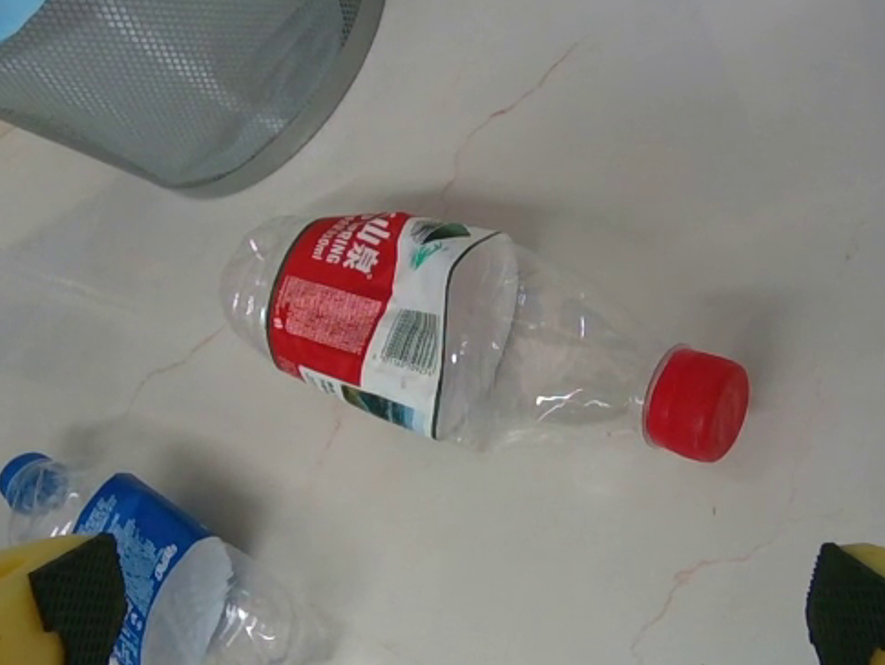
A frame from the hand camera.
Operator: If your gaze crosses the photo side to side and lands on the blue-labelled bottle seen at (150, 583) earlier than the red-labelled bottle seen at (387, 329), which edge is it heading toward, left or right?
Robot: Right.
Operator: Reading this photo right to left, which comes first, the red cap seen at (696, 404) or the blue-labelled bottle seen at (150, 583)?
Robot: The red cap.
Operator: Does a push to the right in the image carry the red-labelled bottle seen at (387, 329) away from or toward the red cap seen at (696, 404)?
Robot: Toward.
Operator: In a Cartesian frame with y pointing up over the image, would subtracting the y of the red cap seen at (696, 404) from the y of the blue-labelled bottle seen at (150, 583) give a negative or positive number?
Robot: Negative.
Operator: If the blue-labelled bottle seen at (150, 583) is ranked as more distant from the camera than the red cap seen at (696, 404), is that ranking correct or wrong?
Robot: Correct.
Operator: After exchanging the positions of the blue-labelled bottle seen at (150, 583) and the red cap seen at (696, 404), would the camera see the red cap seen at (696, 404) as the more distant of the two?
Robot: Yes.
